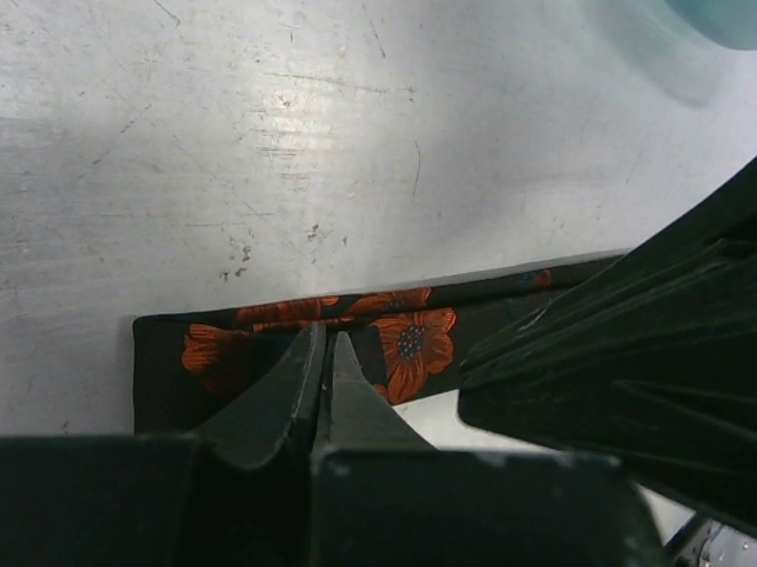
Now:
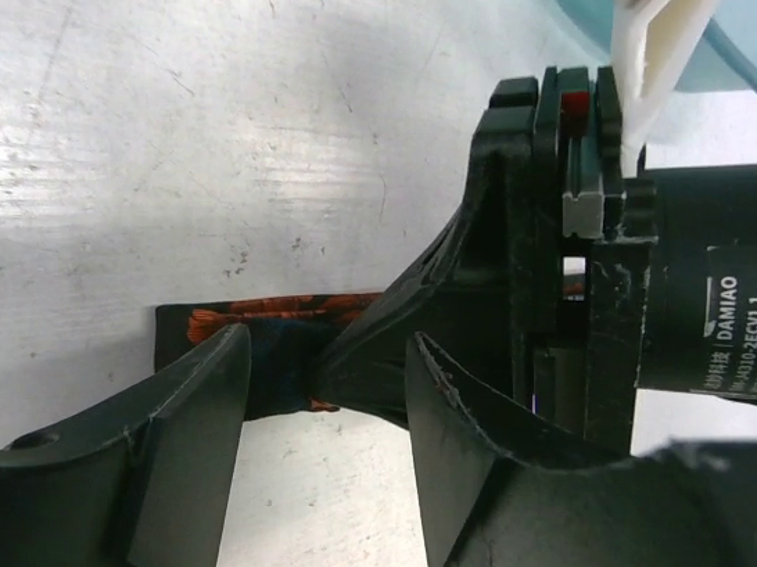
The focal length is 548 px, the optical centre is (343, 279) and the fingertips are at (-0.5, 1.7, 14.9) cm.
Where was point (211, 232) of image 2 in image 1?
[203, 220]
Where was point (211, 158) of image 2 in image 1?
[203, 117]
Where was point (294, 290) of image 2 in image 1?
[311, 292]
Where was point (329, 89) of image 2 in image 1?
[358, 24]
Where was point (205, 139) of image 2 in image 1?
[196, 89]
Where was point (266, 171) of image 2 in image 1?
[277, 135]
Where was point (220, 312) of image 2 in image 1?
[223, 328]
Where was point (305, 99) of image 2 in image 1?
[329, 36]
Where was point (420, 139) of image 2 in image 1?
[462, 96]
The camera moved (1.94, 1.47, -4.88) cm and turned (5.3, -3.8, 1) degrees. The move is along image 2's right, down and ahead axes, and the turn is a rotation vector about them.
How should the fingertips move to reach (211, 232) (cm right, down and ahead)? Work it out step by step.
In image 1: (203, 220)
Lens distortion: small
Corrected for the turn = (203, 220) rotated by (-5.3, 3.8, -1) degrees = (241, 274)
Shift in y = 274 - 232 = 42 px
Pixels from centre = 274 - 279 = -5 px
Depth = (focal length · move down - pixels from centre · move ahead) / shift = (548 · 1.47 - (-5) · (-4.88)) / 42 = (805.56 - 24.4) / 42 = 781.16 / 42 = 18.6 cm
Right of the camera = (x - centre x) · depth / focal length = (211 - 343) · 18.6 / 548 = -4.5 cm
Down from the camera = (y - centre y) · depth / focal length = (232 - 279) · 18.6 / 548 = -1.6 cm
Offset = (right, down, depth) - fingertips = (-4.5, -1.6, 18.6) - (-0.5, 1.7, 14.9) = (-4.0, -3.3, 3.7) cm
Would the fingertips close on that exact spot? no
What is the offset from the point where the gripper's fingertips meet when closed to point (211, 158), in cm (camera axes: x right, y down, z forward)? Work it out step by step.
In image 1: (203, 117)
Lens distortion: small
Corrected for the turn = (203, 117) rotated by (-5.3, 3.8, -1) degrees = (242, 175)
Shift in x = 242 - 211 = 31 px
Pixels from centre = 242 - 343 = -101 px
Depth = (focal length · move right - pixels from centre · move ahead) / shift = (548 · 1.94 - (-101) · (-4.88)) / 31 = (1063.12 - 492.88) / 31 = 570.24 / 31 = 18.4 cm
Right of the camera = (x - centre x) · depth / focal length = (211 - 343) · 18.4 / 548 = -4.4 cm
Down from the camera = (y - centre y) · depth / focal length = (158 - 279) · 18.4 / 548 = -4.1 cm
Offset = (right, down, depth) - fingertips = (-4.4, -4.1, 18.4) - (-0.5, 1.7, 14.9) = (-3.9, -5.8, 3.5) cm
Would the fingertips close on that exact spot? no
